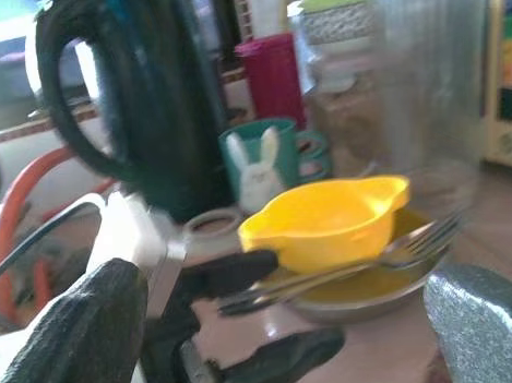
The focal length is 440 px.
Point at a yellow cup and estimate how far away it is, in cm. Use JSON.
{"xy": [309, 225], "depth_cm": 39.3}
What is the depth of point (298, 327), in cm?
32.5
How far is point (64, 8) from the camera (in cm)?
42.2
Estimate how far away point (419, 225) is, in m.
0.357
